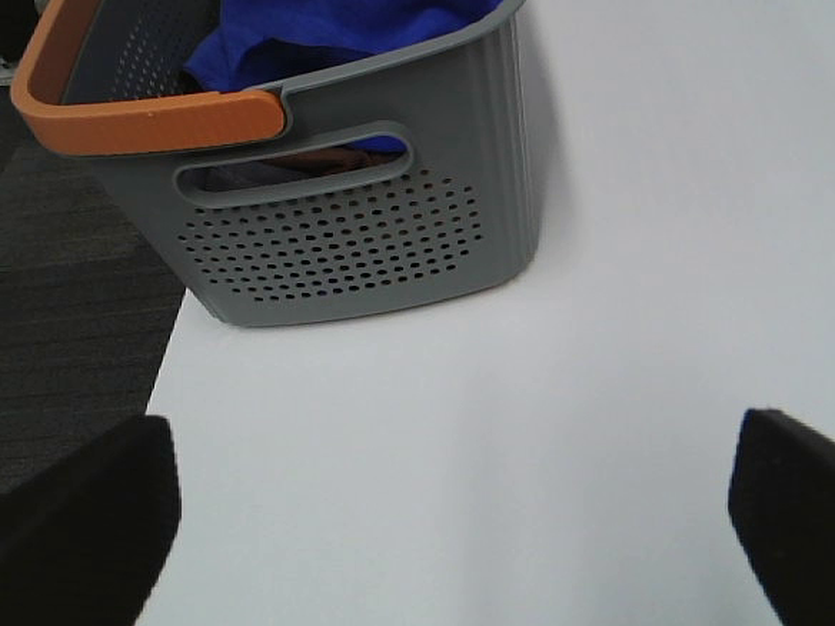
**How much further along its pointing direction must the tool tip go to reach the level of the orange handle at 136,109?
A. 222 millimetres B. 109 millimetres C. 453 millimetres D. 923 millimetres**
A

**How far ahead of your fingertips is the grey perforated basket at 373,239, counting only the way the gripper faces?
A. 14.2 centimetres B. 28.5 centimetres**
B

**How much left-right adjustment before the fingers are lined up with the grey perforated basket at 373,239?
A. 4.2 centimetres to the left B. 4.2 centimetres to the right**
A

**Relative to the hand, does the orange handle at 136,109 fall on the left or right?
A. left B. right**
A

